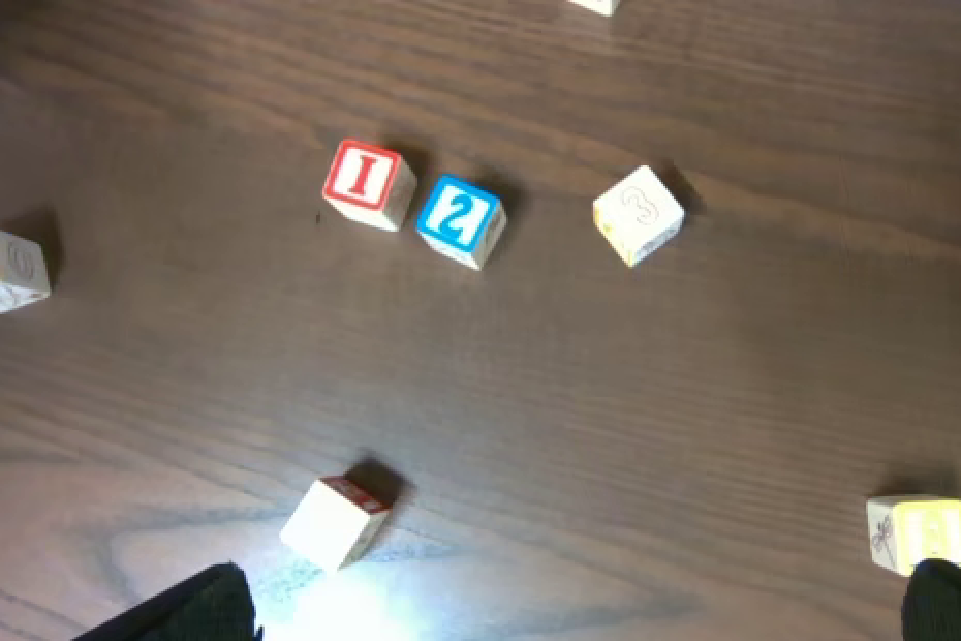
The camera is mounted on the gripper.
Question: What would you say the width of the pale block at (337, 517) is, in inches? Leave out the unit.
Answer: 1.3

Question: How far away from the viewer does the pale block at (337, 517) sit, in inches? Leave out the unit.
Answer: 11.5

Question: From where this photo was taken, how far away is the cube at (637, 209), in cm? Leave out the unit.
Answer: 30.2

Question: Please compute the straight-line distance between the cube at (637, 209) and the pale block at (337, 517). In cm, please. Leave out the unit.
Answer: 19.0

